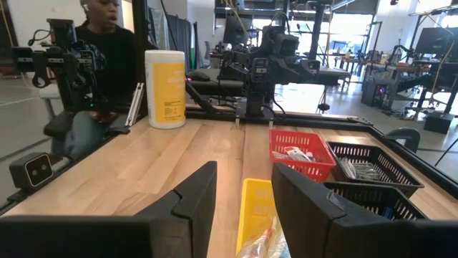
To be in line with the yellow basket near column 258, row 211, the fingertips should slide 3.5 cm right.
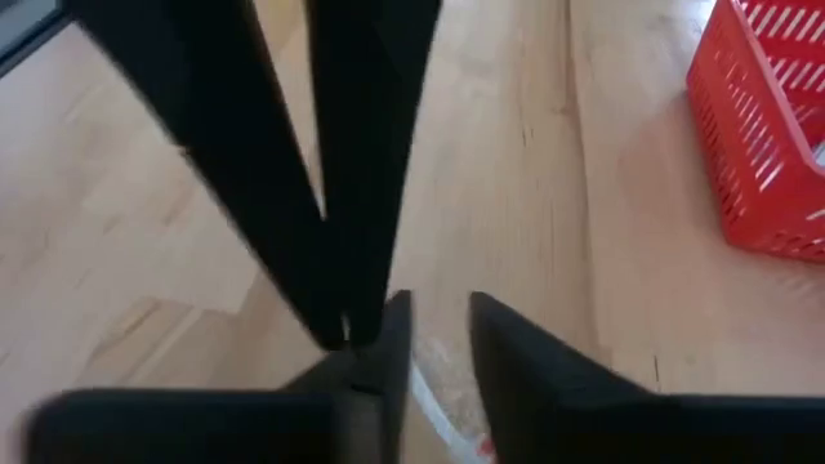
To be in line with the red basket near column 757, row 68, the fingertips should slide 13.6 cm right.
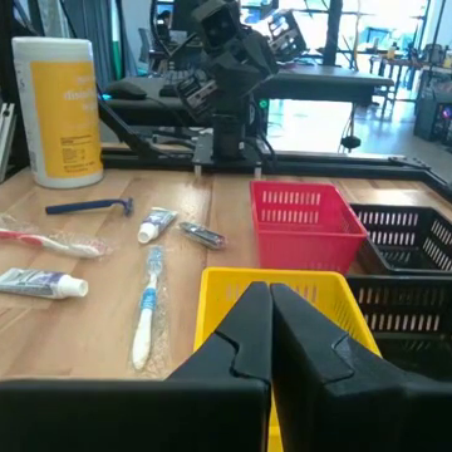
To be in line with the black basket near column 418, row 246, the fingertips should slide 21.0 cm right.
